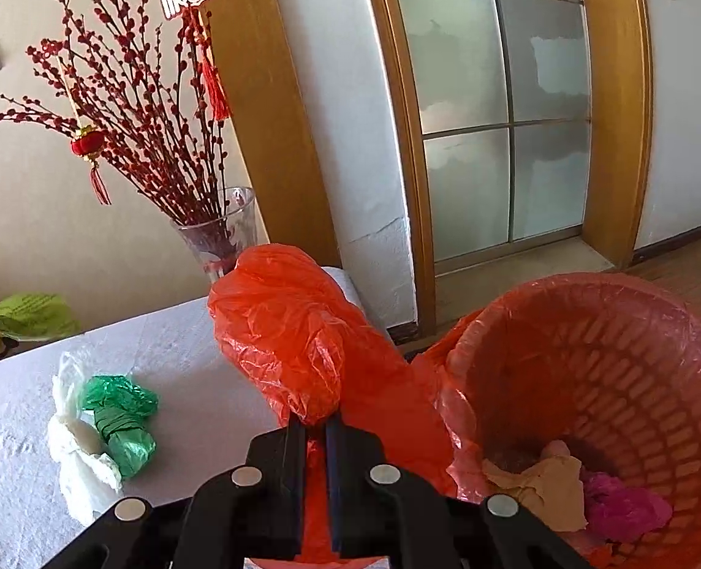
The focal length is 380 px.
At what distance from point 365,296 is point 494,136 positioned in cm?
75.7

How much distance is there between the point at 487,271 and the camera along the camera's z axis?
145.7cm

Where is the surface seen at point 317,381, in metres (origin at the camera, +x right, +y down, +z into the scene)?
(-0.009, 0.028, 0.106)

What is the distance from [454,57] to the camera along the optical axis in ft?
3.413

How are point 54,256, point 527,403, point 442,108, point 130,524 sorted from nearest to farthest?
point 130,524
point 527,403
point 54,256
point 442,108

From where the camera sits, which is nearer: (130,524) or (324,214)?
(130,524)

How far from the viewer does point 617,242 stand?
4.253 feet

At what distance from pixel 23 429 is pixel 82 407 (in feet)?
0.437

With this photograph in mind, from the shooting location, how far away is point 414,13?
0.936m

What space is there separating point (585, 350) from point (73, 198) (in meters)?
1.044

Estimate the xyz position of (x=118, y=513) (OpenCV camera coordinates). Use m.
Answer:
(-0.046, 0.046, 0.056)

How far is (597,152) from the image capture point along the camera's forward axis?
125.3 centimetres

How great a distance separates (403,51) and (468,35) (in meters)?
0.482

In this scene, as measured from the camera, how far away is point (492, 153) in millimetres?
1261

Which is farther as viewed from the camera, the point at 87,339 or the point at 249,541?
the point at 87,339

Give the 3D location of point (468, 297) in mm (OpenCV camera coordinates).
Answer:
(437, 46, 1354)

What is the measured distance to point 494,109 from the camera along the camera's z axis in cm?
116.7

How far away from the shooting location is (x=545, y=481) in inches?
11.33

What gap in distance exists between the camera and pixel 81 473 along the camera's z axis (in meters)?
0.189

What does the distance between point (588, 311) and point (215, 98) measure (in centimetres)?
39.5

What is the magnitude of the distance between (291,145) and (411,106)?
0.293m

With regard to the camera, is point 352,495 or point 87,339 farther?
point 87,339

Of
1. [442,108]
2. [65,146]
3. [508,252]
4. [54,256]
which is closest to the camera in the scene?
[65,146]
